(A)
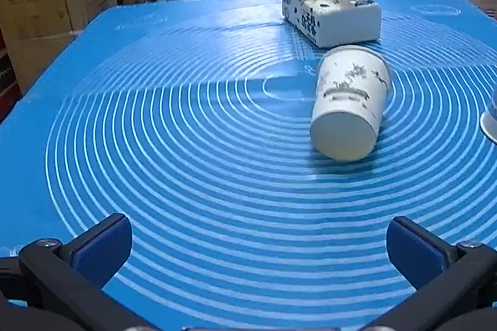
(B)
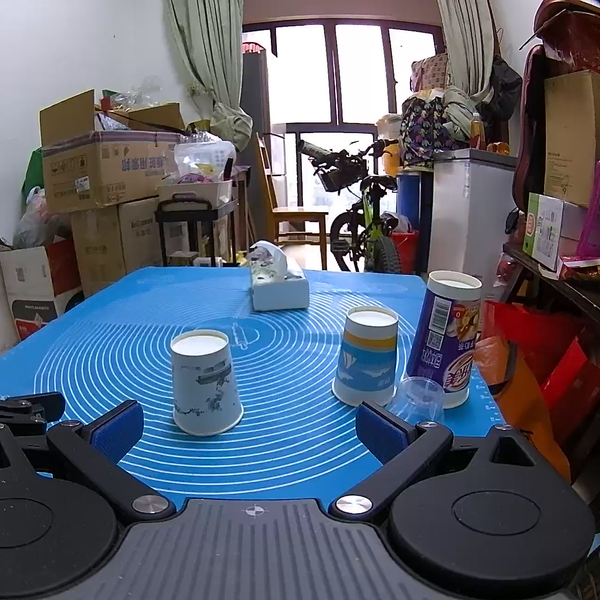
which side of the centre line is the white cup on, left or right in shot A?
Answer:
Right
